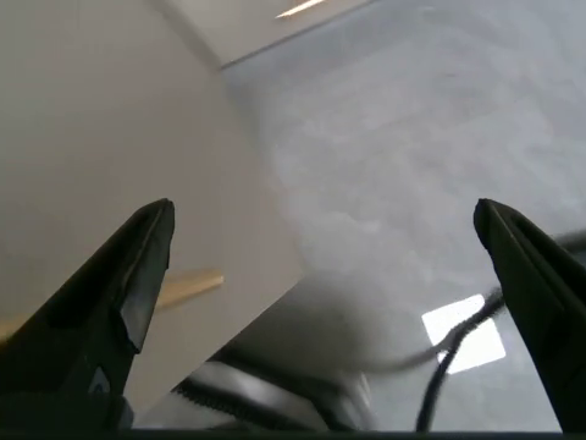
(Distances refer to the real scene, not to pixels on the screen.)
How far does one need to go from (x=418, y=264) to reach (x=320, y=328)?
21.9 cm

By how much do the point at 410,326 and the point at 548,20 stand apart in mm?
607

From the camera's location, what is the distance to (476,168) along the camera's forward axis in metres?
0.72

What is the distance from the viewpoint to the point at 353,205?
2.468 ft

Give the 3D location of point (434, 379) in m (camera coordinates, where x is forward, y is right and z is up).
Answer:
(0.725, 0.258, -0.292)

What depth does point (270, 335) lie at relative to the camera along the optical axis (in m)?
0.78

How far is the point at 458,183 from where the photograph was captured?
0.72 meters

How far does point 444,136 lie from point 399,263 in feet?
0.81

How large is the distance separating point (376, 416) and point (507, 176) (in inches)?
19.89

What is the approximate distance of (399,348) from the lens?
739 mm

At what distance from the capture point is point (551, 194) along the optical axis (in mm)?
690

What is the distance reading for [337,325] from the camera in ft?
2.48

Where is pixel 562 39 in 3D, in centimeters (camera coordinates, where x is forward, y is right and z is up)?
(69.9, 47.9, 32.1)

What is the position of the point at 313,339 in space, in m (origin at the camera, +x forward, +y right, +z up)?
(0.761, 0.038, -0.228)

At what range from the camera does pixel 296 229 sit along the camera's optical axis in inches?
30.64

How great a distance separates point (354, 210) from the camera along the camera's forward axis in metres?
0.75

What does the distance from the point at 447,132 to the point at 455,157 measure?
0.05 m

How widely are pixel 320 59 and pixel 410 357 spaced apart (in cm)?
59.2
